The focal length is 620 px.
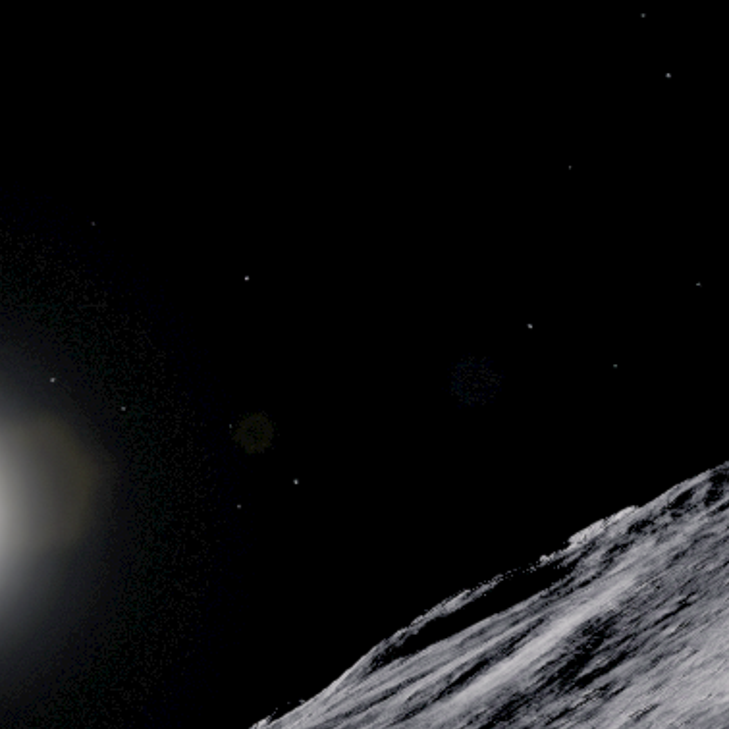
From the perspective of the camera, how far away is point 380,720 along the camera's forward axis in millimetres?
49458

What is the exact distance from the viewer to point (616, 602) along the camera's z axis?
41.1 metres

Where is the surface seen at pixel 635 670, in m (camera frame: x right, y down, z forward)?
(11.02, 12.65, 24.55)

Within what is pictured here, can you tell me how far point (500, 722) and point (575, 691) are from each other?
12.6 feet

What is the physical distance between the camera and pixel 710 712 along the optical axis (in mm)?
15715

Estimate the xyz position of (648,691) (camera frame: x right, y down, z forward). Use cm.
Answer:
(992, 1158, 2099)

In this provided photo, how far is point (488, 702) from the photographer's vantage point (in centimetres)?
3155

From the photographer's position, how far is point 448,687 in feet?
162

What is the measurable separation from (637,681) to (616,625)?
11.8 m

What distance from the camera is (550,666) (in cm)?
3253

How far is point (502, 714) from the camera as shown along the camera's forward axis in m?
28.2

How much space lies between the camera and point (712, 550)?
41.1 m

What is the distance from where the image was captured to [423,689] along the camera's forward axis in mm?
54158

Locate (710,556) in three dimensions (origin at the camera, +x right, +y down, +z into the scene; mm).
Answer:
(22097, 12579, 39240)
